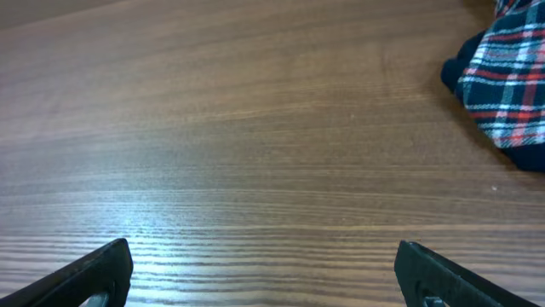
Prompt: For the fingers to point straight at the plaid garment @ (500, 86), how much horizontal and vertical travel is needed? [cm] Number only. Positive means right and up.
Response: (+17.7, +3.0)

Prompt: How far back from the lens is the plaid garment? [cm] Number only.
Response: 21.1

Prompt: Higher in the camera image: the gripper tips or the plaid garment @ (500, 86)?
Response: the plaid garment @ (500, 86)

